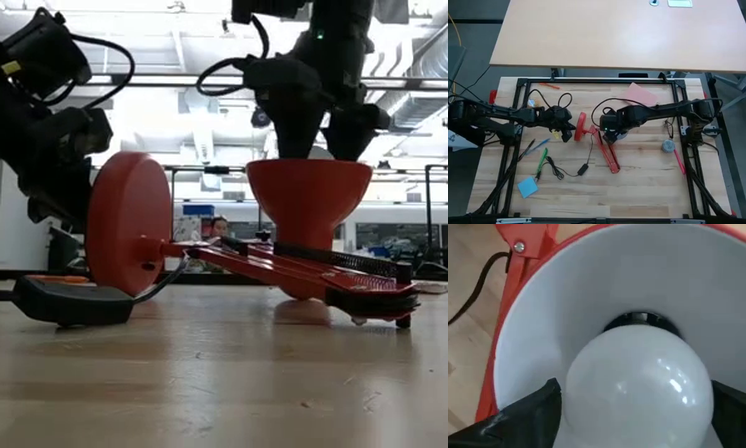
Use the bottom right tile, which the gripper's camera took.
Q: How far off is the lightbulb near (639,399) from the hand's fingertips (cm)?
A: Around 2.7 cm.
